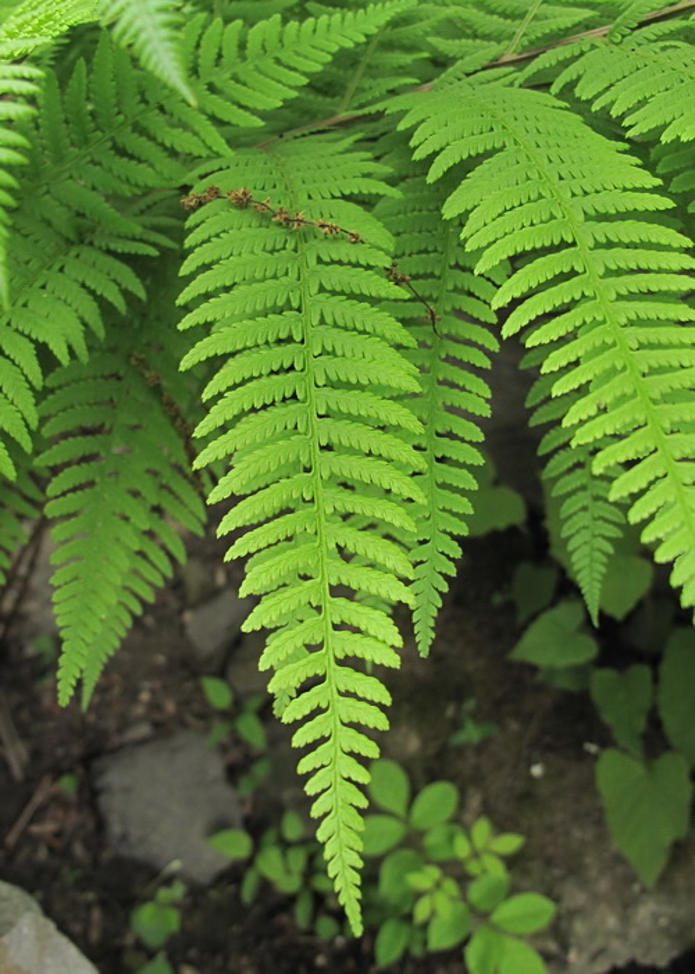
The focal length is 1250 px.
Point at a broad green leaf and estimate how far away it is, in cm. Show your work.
Location: (624, 702)
Edges: (616, 670), (635, 756)
Size in pixels = sqrt((635 - 616)^2 + (756 - 670)^2) = 88 px
Physical size ≈ 4.0 cm
Distance = focal length * physical size / size in pixels = 1250 * 4.0 / 88 = 56.8 cm
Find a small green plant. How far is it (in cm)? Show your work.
Location: (406, 877)
Edges: (214, 835), (553, 913)
Size in pixels = sqrt((553 - 214)^2 + (913 - 835)^2) = 348 px
Physical size ≈ 15.3 cm
Distance = focal length * physical size / size in pixels = 1250 * 15.3 / 348 = 55.0 cm
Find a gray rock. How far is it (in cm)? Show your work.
Location: (168, 803)
Edges: (120, 750), (225, 867)
Size in pixels = sqrt((225 - 120)^2 + (867 - 750)^2) = 157 px
Physical size ≈ 7.5 cm
Distance = focal length * physical size / size in pixels = 1250 * 7.5 / 157 = 59.7 cm
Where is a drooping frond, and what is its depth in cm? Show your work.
Location: (309, 448)
Edges: (281, 142), (353, 926)
Size in pixels = sqrt((353 - 281)^2 + (926 - 142)^2) = 787 px
Physical size ≈ 22.0 cm
Distance = focal length * physical size / size in pixels = 1250 * 22.0 / 787 = 34.9 cm
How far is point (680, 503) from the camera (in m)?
0.33
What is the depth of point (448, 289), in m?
0.38
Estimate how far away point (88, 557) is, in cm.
40.7
